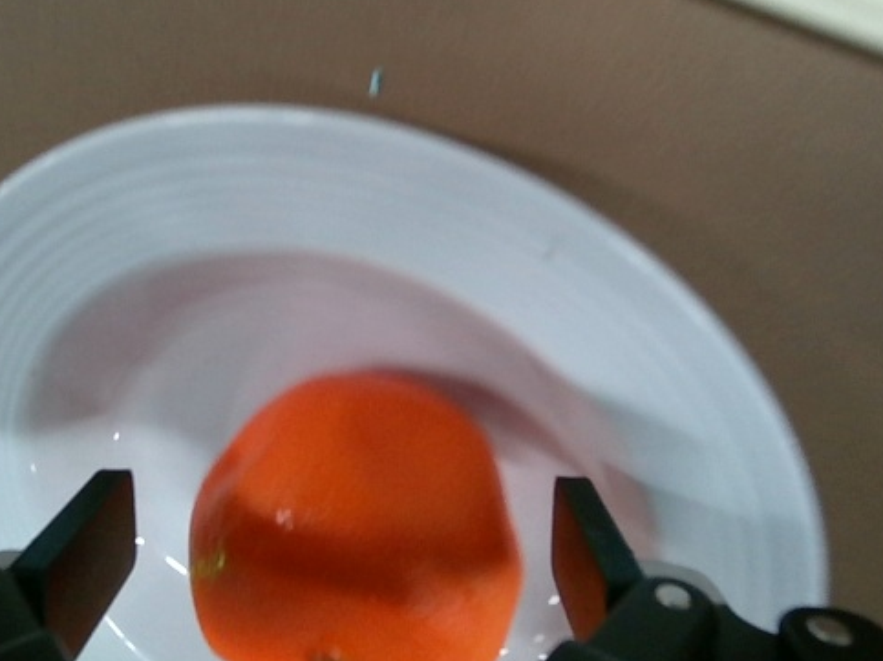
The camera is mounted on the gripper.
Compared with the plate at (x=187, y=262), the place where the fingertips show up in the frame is lower.
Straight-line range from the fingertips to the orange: 0.027 meters.
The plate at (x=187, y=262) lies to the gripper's left.
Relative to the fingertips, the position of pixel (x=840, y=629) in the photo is lower.
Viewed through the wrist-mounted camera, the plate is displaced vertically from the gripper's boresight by 0.060 meters up.
